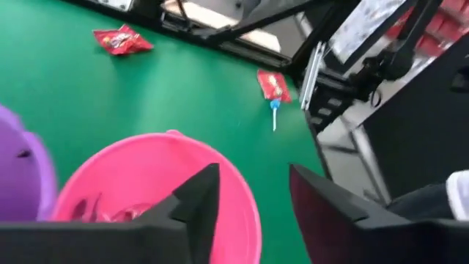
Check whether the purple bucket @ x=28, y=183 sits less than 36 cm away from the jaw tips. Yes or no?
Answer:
Yes.
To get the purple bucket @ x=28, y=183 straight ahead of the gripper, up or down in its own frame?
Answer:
Down.
